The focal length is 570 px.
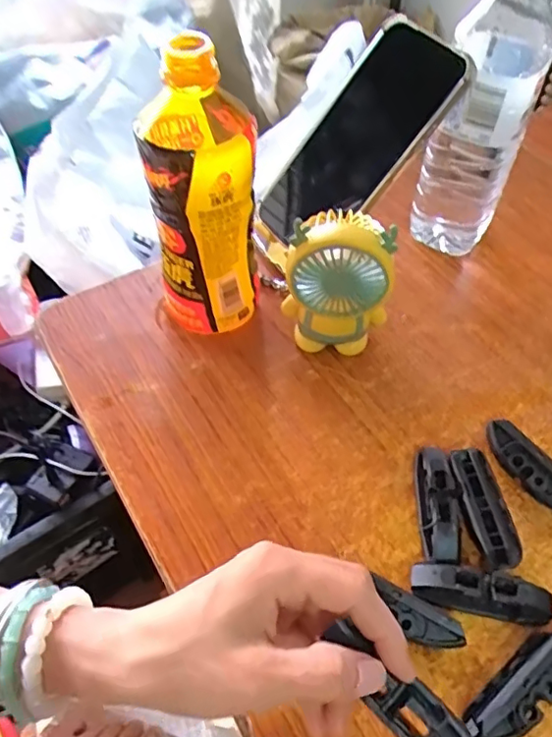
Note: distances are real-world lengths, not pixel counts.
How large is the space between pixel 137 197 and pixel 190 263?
0.495 meters

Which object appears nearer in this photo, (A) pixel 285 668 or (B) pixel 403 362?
(A) pixel 285 668

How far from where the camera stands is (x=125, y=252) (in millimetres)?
709

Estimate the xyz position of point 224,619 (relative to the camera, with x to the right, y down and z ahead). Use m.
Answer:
(-0.020, 0.097, 0.219)

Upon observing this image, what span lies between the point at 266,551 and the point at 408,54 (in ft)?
1.117

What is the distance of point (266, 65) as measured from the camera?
155.9 centimetres

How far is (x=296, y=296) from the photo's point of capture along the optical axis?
0.376m

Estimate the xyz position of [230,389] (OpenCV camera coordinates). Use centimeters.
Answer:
(-3.2, 1.5, 39.6)

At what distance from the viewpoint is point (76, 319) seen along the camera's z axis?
1.420ft

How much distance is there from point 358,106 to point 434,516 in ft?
0.968

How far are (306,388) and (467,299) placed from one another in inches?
6.24

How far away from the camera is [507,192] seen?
1.698 ft

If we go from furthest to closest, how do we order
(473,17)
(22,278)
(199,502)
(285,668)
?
(22,278) > (473,17) > (199,502) > (285,668)

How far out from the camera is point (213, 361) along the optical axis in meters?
0.413

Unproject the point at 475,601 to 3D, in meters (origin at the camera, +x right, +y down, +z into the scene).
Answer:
(0.104, 0.122, 0.295)

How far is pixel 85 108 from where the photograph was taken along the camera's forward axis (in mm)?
780

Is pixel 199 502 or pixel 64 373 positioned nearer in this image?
pixel 199 502

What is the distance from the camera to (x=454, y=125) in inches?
15.98

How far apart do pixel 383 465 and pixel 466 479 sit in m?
0.050

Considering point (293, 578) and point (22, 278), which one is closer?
point (293, 578)

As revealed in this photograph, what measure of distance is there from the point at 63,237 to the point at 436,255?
327mm

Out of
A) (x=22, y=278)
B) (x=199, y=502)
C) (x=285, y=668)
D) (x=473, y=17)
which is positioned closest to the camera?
(x=285, y=668)

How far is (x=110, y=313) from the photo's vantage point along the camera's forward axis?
43.8cm
